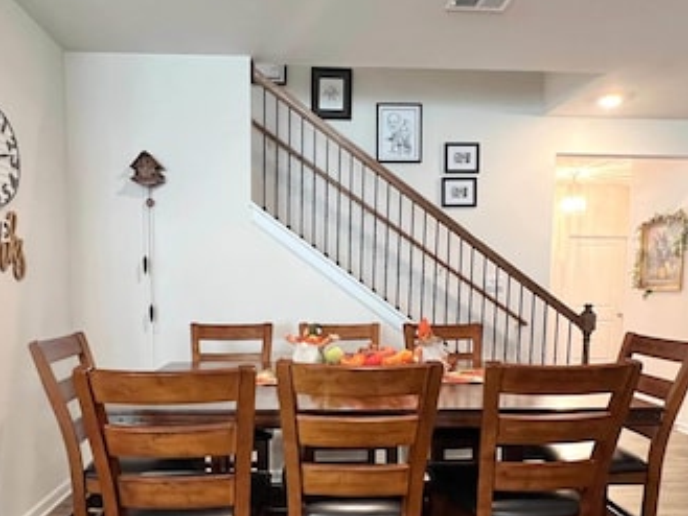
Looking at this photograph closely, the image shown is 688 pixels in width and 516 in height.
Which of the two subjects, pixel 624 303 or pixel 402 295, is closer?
pixel 402 295

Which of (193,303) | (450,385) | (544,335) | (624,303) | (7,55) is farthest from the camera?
(624,303)

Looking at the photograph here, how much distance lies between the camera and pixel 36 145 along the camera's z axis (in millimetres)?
3099

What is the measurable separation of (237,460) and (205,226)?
7.90ft

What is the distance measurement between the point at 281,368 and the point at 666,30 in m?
3.00

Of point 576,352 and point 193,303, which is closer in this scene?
point 193,303

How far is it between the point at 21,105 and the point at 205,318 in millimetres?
1540

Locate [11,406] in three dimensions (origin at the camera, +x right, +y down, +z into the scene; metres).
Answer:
(-1.61, 0.73, 2.54)

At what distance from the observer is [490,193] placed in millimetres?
4792

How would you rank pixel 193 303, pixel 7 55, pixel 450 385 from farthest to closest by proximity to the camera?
pixel 193 303
pixel 7 55
pixel 450 385

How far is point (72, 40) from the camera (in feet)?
11.1

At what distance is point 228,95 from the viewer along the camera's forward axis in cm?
364

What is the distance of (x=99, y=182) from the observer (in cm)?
353

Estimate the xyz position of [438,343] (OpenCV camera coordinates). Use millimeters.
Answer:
(443, 430, 2639)

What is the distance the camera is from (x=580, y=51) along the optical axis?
349 centimetres

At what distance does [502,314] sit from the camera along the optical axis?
462 cm

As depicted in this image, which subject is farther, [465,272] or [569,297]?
[569,297]

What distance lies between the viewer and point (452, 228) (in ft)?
12.6

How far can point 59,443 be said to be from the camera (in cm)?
306

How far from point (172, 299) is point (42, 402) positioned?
1.00 meters

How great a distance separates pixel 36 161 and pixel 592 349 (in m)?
5.71

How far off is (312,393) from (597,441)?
0.83 metres

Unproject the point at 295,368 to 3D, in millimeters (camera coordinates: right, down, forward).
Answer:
(-123, 288, 1364)
